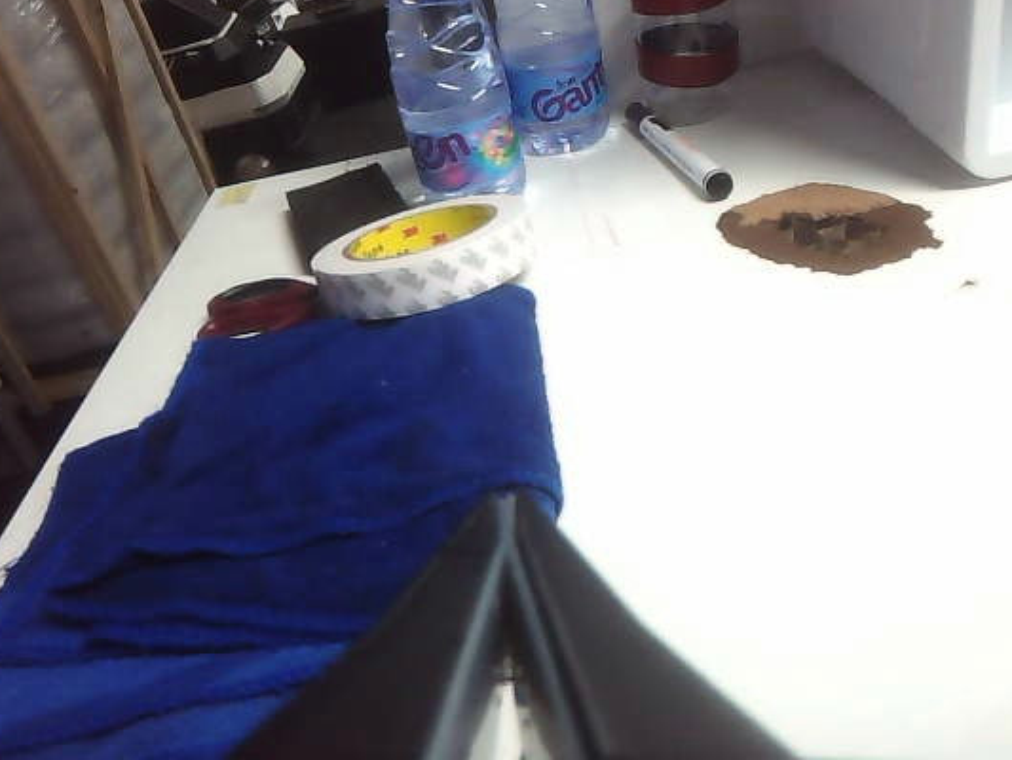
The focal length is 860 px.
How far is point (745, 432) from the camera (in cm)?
31.0
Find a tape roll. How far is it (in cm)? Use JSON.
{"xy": [426, 257], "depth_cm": 40.2}
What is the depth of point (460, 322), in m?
0.385
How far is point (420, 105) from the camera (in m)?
0.505
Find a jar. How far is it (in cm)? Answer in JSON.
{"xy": [688, 42], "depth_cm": 56.0}
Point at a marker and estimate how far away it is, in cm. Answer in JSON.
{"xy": [712, 181], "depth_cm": 47.1}
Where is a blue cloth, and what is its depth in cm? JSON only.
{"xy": [219, 542], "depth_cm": 29.7}
